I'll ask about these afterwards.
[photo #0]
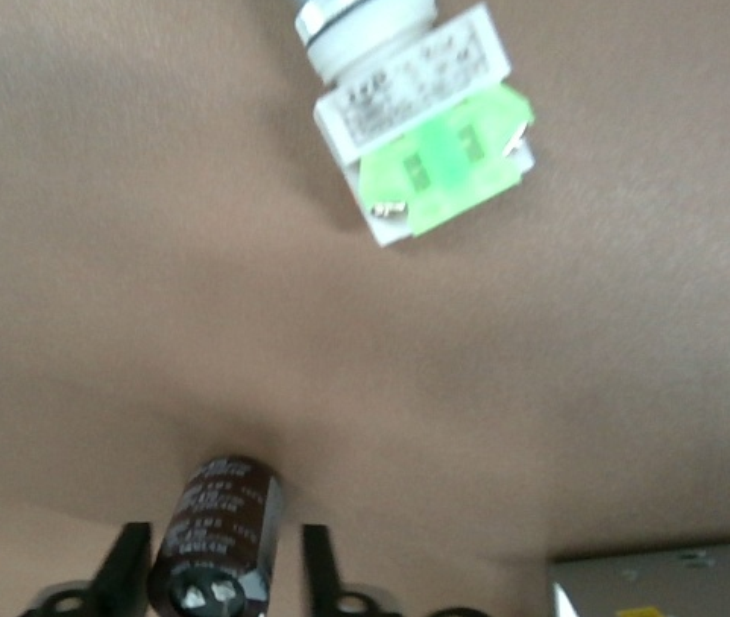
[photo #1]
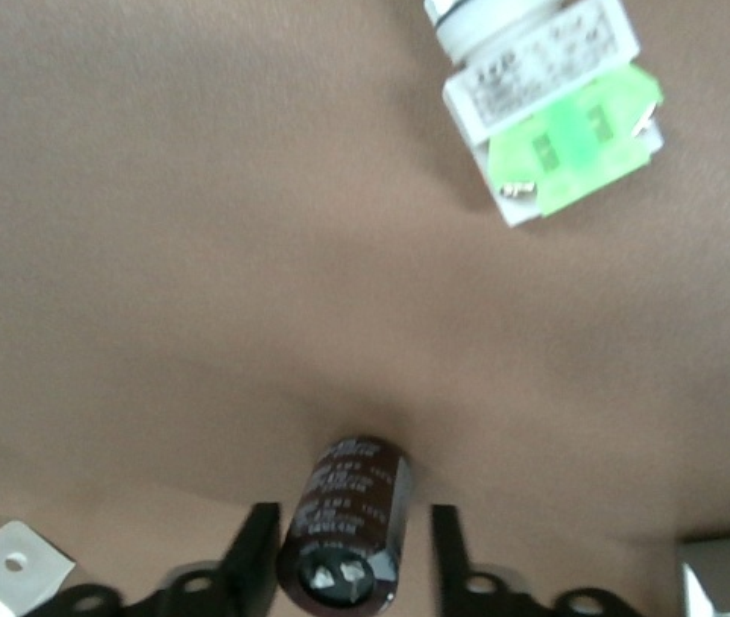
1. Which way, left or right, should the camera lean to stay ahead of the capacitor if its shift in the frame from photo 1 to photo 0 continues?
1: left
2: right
1
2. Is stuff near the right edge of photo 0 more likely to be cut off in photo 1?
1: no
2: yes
2
